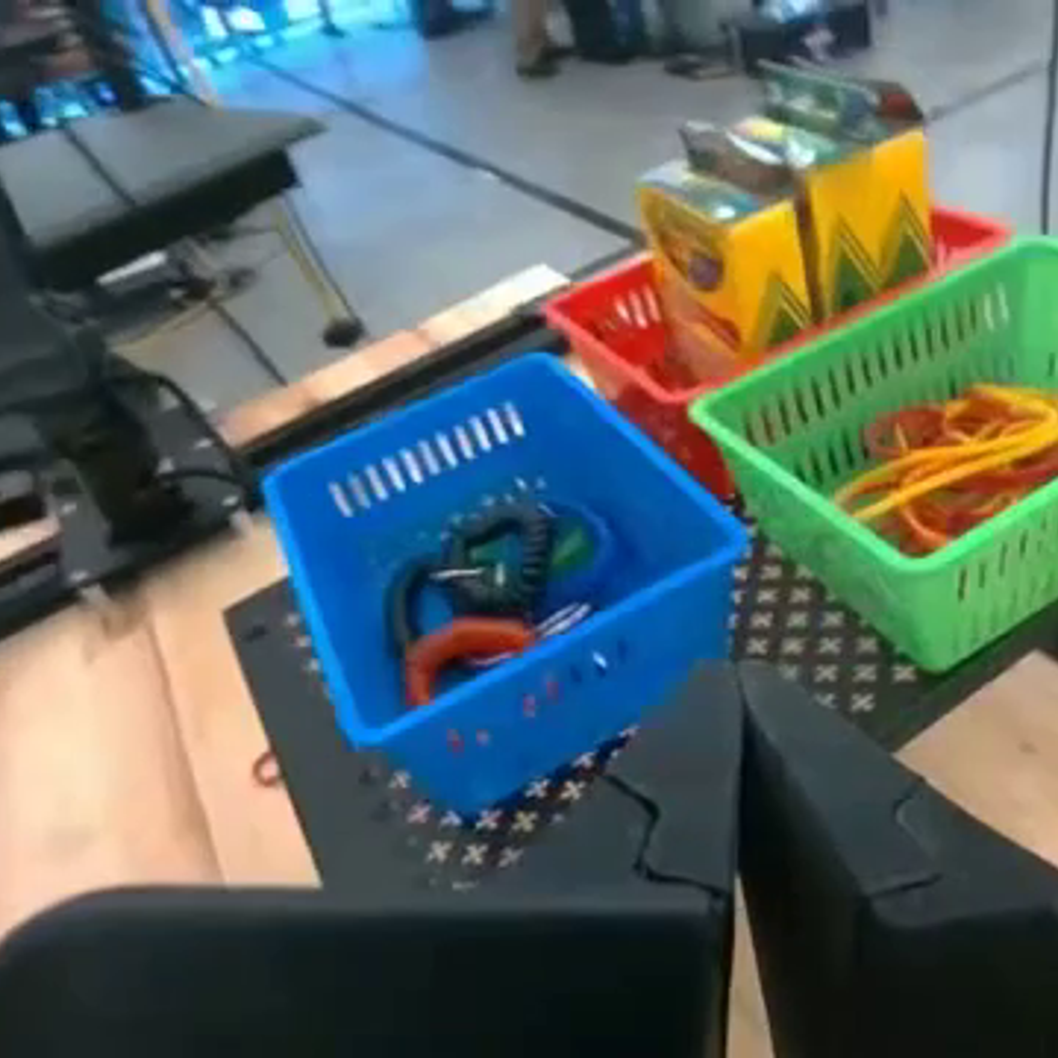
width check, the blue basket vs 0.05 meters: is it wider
Yes.
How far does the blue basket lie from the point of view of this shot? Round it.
About 0.36 meters from the camera.
